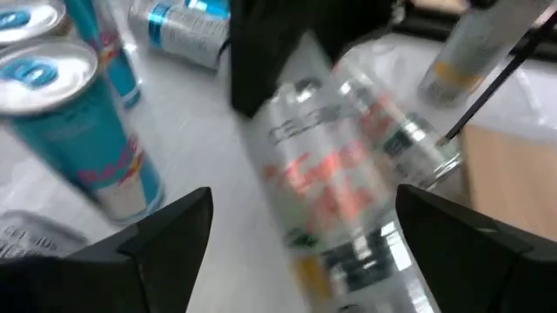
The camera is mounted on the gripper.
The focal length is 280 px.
The end effector reaches the blue-tab can near <61, 109> with its fingertips after moving 10.9 cm to the left, 3.0 cm up and 3.0 cm forward.
Measured at the fingertips, my distance to the silver aluminium can near <180, 30> is 27.3 cm.
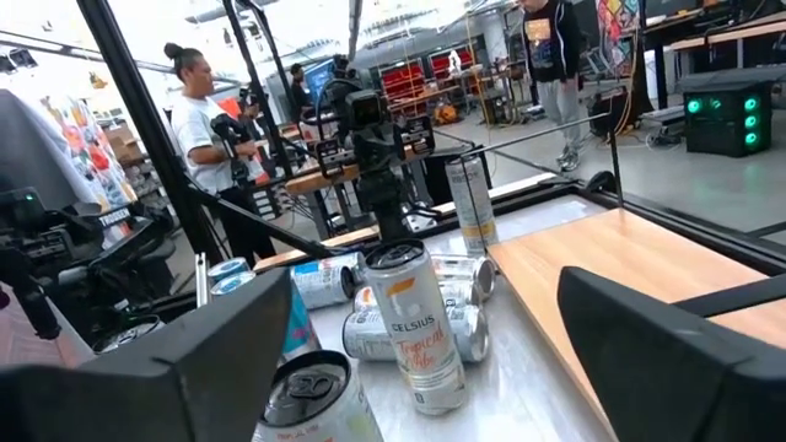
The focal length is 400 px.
Measured at the fingertips, my distance to the light wooden board near <609, 243> is 44.0 cm.
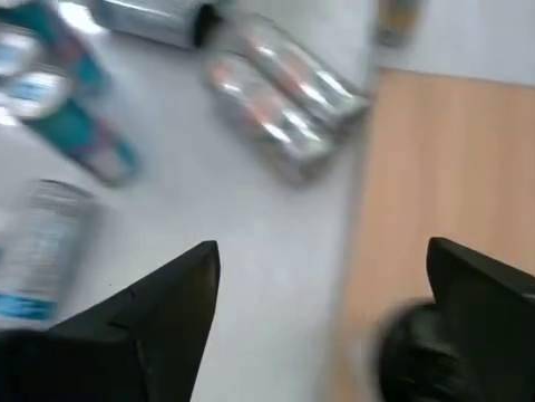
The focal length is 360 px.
Measured at the fingertips, my distance to the silver can near <310, 83> is 28.2 cm.
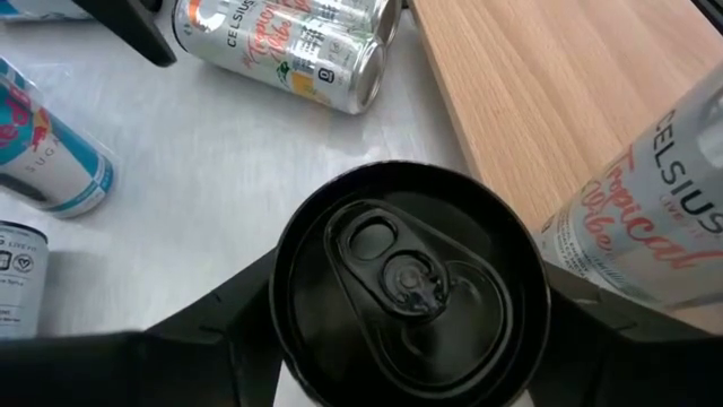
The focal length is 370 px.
Measured at the fingertips, my distance to the black-lidded can near <410, 294> is 3.7 cm.
